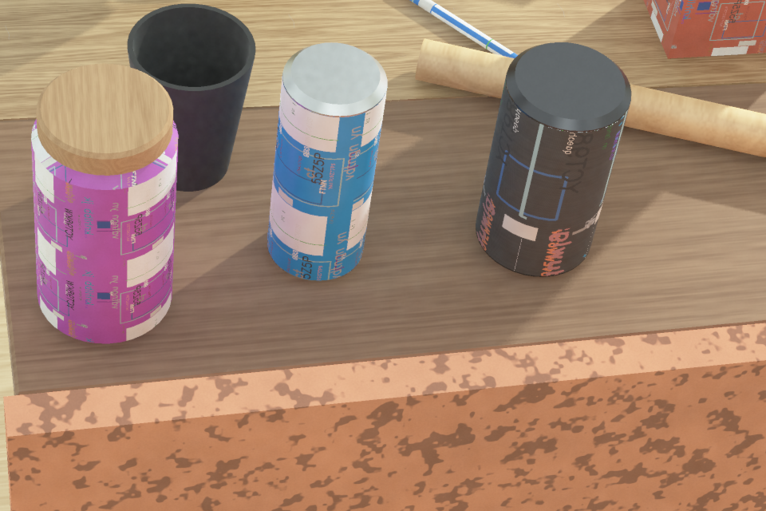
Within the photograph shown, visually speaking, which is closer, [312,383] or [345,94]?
[312,383]

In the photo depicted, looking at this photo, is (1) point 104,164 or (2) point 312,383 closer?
(2) point 312,383

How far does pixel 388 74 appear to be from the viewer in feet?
3.912

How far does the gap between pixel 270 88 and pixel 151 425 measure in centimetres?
41.3

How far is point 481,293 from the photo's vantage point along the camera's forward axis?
108.7 centimetres

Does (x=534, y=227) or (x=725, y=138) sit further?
(x=725, y=138)

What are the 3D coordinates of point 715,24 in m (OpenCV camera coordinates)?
(0.203, -0.141, 1.212)

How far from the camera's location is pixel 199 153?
108.7 cm

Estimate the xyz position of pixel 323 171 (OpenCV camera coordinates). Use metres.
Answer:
(-0.030, -0.043, 1.010)

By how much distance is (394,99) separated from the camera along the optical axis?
1179mm

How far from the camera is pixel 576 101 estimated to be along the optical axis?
3.338 feet

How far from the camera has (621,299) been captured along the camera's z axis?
3.591 feet

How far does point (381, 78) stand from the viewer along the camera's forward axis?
0.996m

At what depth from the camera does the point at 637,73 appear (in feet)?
3.990

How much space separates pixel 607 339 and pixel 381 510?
0.127 meters

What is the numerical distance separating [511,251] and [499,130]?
7.5 centimetres

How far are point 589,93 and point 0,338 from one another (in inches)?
49.42
